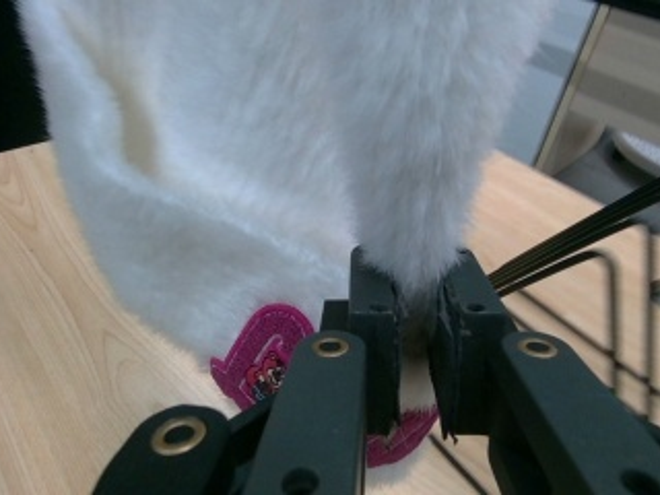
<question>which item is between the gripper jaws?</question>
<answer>the fuzzy white item</answer>
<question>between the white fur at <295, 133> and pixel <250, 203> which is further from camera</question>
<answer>pixel <250, 203></answer>
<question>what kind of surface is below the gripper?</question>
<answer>light wood-grain tabletop</answer>
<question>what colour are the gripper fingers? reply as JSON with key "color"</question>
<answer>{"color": "black"}</answer>
